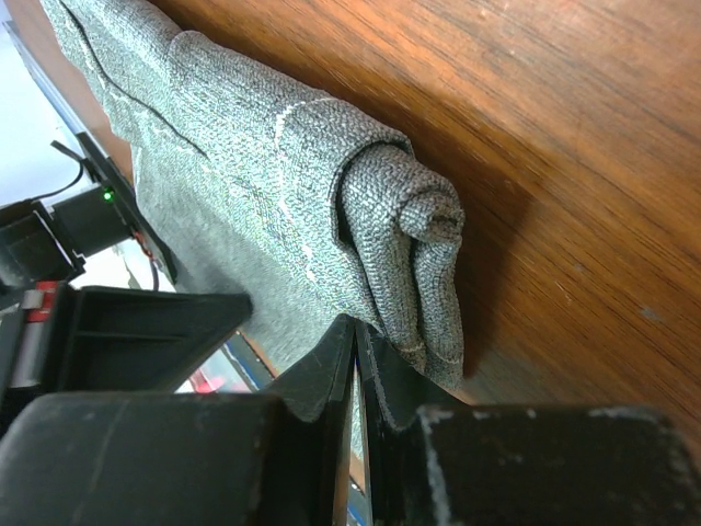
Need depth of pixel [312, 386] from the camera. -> 8.4 cm
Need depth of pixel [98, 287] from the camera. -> 21.5 cm
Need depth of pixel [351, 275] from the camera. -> 10.5 cm
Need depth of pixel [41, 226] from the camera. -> 40.3 cm
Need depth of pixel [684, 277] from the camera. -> 6.6 cm
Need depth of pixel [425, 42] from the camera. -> 8.1 cm
